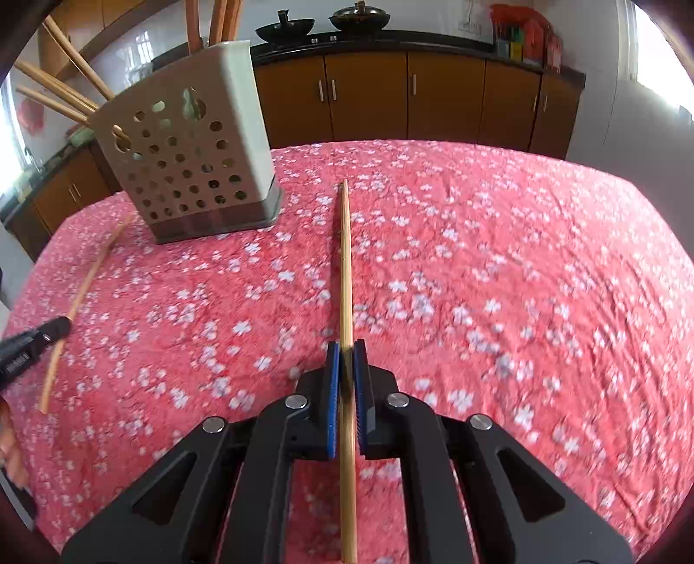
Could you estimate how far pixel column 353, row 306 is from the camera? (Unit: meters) ~0.147 meters
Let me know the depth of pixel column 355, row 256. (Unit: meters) ~0.171 meters
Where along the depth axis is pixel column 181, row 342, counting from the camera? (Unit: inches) ~5.4 inches
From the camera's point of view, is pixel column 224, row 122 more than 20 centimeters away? no
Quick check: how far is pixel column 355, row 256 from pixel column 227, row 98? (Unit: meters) ~0.130 meters
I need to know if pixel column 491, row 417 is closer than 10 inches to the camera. yes
